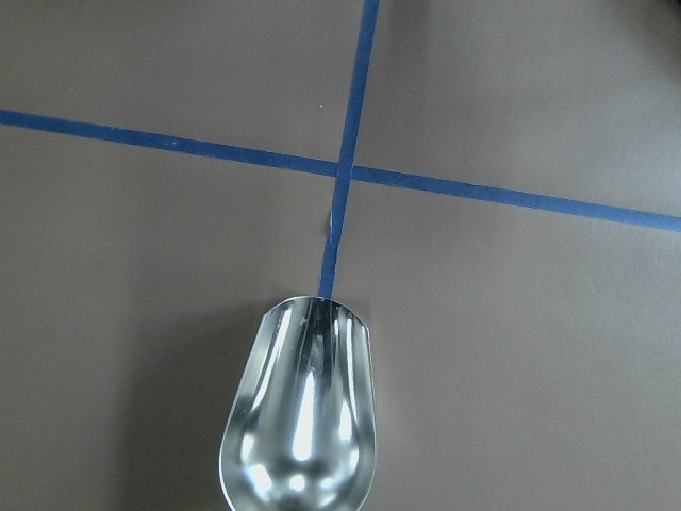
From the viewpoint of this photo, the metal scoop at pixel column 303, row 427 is 31.6 centimetres away.
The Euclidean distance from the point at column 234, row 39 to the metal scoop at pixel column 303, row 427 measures 26.3 centimetres.
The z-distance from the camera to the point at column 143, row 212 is 33.7 centimetres.
